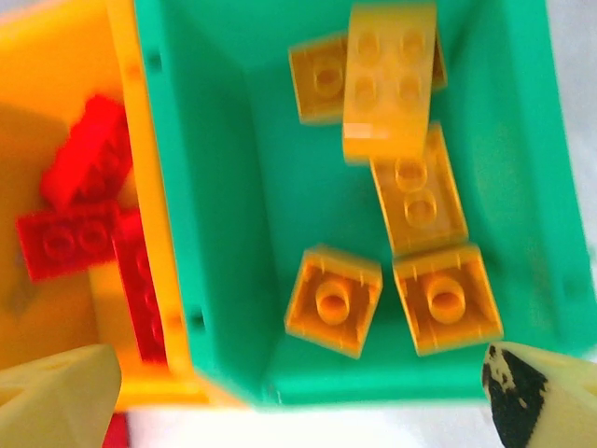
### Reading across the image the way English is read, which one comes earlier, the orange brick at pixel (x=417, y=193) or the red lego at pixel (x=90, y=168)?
The red lego.

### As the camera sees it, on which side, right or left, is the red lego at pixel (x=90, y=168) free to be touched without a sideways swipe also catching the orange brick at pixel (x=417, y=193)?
Left.

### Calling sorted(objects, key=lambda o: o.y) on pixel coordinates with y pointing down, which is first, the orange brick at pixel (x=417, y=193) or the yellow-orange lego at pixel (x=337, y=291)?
The orange brick.

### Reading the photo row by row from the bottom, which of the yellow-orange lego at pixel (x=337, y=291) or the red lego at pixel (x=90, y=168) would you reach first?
The yellow-orange lego.

